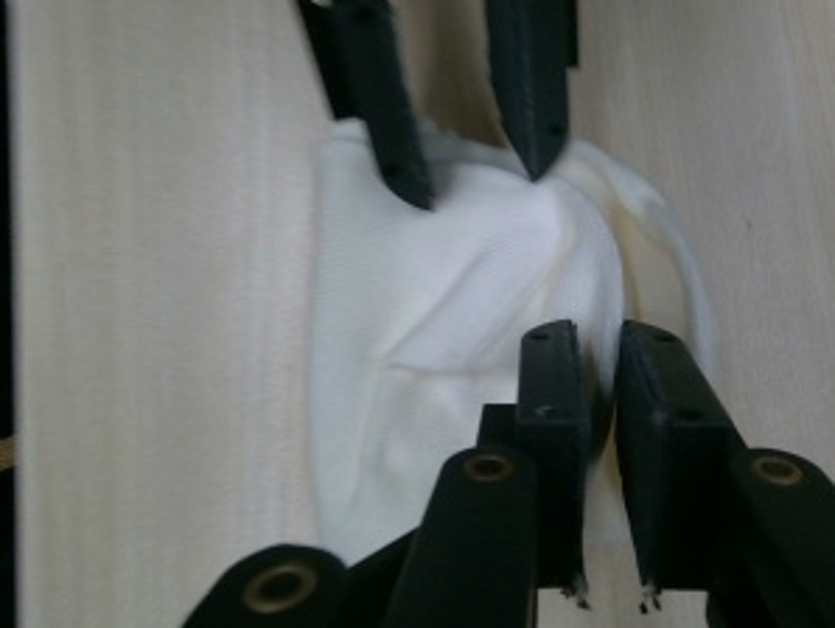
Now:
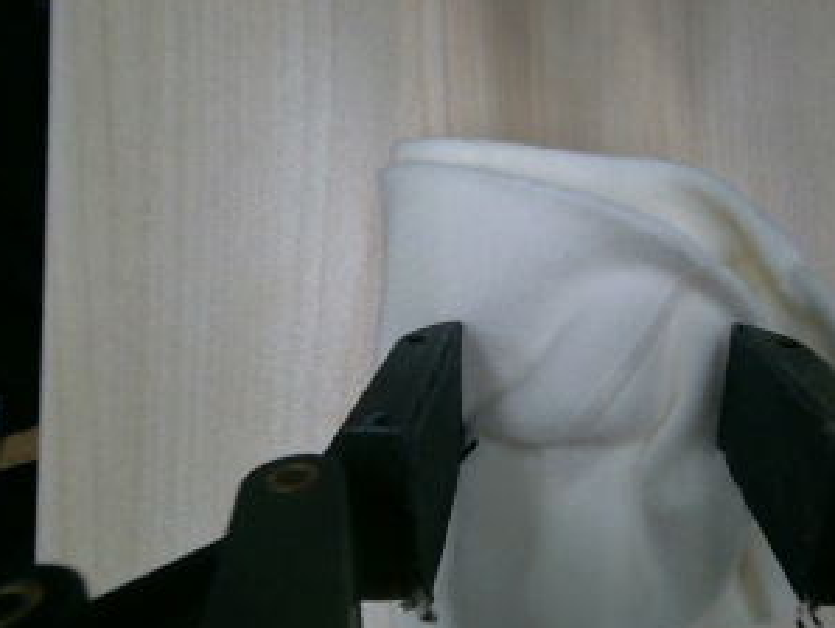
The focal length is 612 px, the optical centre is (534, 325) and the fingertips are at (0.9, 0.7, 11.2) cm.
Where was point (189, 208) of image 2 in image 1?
[145, 194]
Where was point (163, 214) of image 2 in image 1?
[122, 200]
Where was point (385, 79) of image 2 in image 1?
[314, 71]
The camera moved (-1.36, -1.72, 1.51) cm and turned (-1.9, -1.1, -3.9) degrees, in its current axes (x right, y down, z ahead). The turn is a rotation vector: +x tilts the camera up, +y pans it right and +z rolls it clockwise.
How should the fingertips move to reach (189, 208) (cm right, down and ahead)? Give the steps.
Match in image 1: (145, 194)
Lens distortion: small
Corrected for the turn = (145, 194) rotated by (1.9, 1.1, 3.9) degrees = (169, 149)
Parallax in y = 149 - 208 = -59 px
Pixels from centre = 149 - 325 = -176 px
Depth = (focal length × move down - pixels from centre × move ahead) / parallax = (612 × (-1.72) - (-176) × 1.51) / (-59) = (-1052.64 - (-265.76)) / (-59) = -786.88 / (-59) = 13.3 cm
Right of the camera = (x - centre x) × depth / focal length = (189 - 534) × 13.3 / 612 = -7.5 cm
Down from the camera = (y - centre y) × depth / focal length = (208 - 325) × 13.3 / 612 = -2.5 cm
From the fingertips = (right, down, depth) - fingertips = (-7.5, -2.5, 13.3) - (0.9, 0.7, 11.2) = (-8.4, -3.2, 2.1) cm
Between the fingers? no
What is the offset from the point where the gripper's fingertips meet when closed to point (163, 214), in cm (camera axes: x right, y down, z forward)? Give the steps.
Match in image 1: (122, 200)
Lens distortion: small
Corrected for the turn = (122, 200) rotated by (1.9, 1.1, 3.9) degrees = (146, 153)
Parallax in y = 153 - 214 = -61 px
Pixels from centre = 153 - 325 = -172 px
Depth = (focal length × move down - pixels from centre × move ahead) / parallax = (612 × (-1.72) - (-172) × 1.51) / (-61) = (-1052.64 - (-259.72)) / (-61) = -792.92 / (-61) = 13.0 cm
Right of the camera = (x - centre x) × depth / focal length = (163 - 534) × 13.0 / 612 = -7.9 cm
Down from the camera = (y - centre y) × depth / focal length = (214 - 325) × 13.0 / 612 = -2.4 cm
From the fingertips = (right, down, depth) - fingertips = (-7.9, -2.4, 13.0) - (0.9, 0.7, 11.2) = (-8.8, -3.1, 1.8) cm
Between the fingers? no
